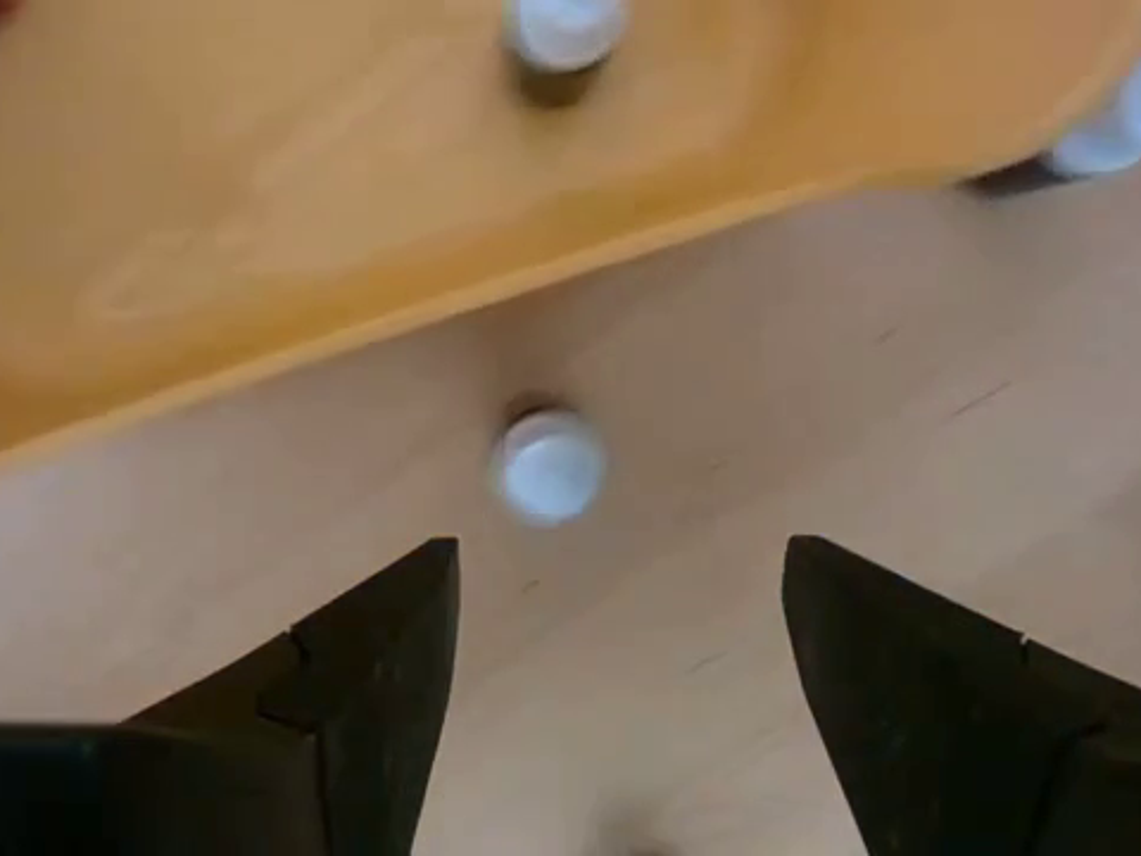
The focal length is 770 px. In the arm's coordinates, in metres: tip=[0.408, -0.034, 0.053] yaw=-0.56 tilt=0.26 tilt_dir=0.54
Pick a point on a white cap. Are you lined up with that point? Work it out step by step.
White cap: at (550, 455)
Spot straight below the gripper: (545, 497)
Gap right in the image ≈ -0.005 m
Gap up in the image ≈ 0.014 m
Image right, in the arm's axes = (cos(yaw), sin(yaw)) = (cos(-0.56), sin(-0.56)) = (0.847, -0.531)
Image up, in the arm's axes = (-sin(yaw), cos(yaw)) = (0.531, 0.847)
Move = gap right * image right + gap up * image up = -0.005 * (0.847, -0.531) + 0.014 * (0.531, 0.847) = (0.003, 0.015) m
Goal = tip + move = (0.408, -0.034) + (0.003, 0.015) = (0.411, -0.019) m
Distance to move = sqrt(0.003^2 + 0.015^2) = 0.015 m
Lined up (within 0.02 m)? 0.015 < 0.02, so yes
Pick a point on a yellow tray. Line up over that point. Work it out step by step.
Yellow tray: at (110, 210)
Spot straight below the gripper: (545, 497)
Gap right in the image ≈ -0.083 m
Gap up in the image ≈ 0.058 m
Image right, in the arm's axes = (cos(yaw), sin(yaw)) = (cos(-0.56), sin(-0.56)) = (0.847, -0.531)
Image up, in the arm's axes = (-sin(yaw), cos(yaw)) = (0.531, 0.847)
Move = gap right * image right + gap up * image up = -0.083 * (0.847, -0.531) + 0.058 * (0.531, 0.847) = (-0.040, 0.093) m
Goal = tip + move = (0.408, -0.034) + (-0.040, 0.093) = (0.368, 0.059) m
Distance to move = sqrt((-0.040)^2 + 0.093^2) = 0.101 m
Lined up already (within 0.02 m)? 0.101 >= 0.02, so no
